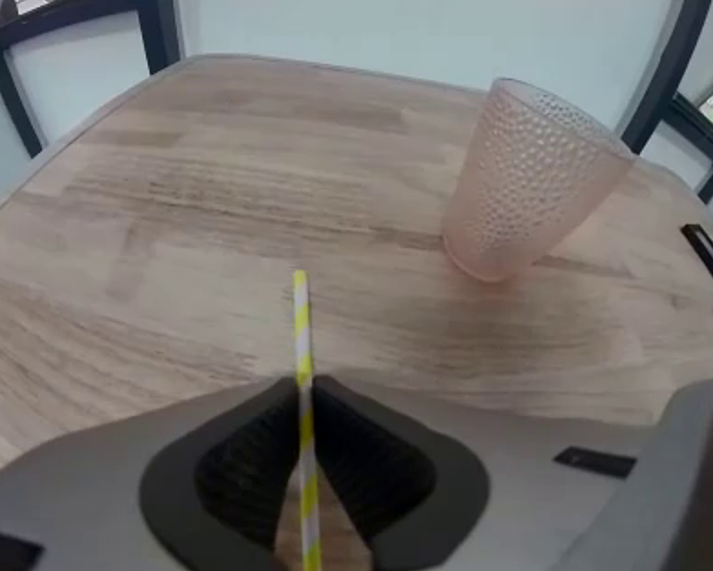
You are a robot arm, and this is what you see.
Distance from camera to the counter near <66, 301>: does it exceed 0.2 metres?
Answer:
No
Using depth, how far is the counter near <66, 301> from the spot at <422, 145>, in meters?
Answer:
0.292 metres
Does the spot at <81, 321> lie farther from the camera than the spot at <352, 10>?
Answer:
No
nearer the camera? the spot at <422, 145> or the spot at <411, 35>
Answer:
The spot at <422, 145>
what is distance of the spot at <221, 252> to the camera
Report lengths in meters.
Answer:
0.135 metres
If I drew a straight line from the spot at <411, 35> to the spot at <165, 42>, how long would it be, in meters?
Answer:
0.668 metres
